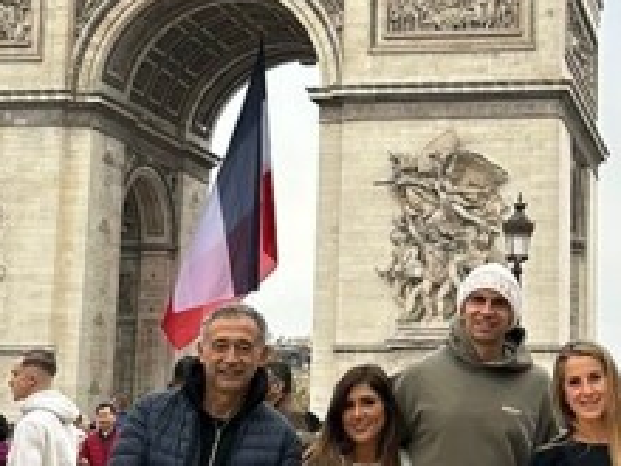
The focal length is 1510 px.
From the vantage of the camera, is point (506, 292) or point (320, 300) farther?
point (320, 300)

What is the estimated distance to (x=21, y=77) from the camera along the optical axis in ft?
90.8

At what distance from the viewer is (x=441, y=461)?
5.09 meters

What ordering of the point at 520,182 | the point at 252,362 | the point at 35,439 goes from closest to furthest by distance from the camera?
the point at 252,362 → the point at 35,439 → the point at 520,182

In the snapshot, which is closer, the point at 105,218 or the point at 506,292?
the point at 506,292

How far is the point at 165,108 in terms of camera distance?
31233 millimetres

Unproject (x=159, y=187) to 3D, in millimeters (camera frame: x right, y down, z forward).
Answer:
(-3005, -916, 31236)

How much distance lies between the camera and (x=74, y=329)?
26695 mm

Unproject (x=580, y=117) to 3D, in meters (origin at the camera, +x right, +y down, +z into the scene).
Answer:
(4.88, -2.11, 27.18)

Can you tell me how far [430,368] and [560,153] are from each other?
66.3ft

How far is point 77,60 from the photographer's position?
90.4ft

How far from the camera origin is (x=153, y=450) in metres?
4.95

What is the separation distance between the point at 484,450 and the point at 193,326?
47.8 feet

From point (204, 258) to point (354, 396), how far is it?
51.0 ft

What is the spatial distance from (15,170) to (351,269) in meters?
6.24

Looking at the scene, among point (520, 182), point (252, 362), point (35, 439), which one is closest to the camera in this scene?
point (252, 362)

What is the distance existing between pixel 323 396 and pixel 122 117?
6.75 meters

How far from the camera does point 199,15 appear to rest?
2904 cm

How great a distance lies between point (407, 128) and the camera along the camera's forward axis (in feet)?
83.9

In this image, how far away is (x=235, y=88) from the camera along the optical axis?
33847 mm

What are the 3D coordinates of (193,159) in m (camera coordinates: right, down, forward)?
(-2.45, -1.56, 32.77)

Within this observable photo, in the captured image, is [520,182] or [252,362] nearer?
[252,362]

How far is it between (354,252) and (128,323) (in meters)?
7.32
